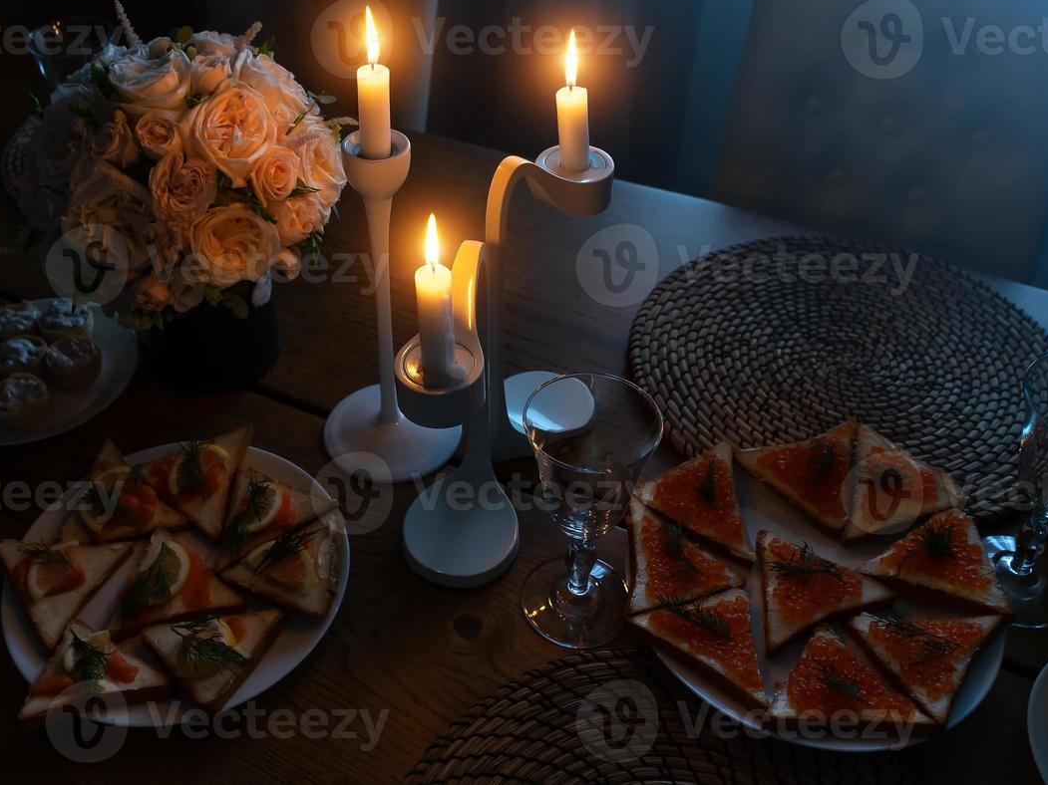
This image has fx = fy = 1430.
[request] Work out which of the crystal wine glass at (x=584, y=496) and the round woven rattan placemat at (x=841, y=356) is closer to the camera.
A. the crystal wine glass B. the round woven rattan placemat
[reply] A
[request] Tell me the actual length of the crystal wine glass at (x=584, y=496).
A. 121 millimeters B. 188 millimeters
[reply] B
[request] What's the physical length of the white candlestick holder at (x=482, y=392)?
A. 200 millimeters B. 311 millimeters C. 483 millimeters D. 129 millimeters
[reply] B
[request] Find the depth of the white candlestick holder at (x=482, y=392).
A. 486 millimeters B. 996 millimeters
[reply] B
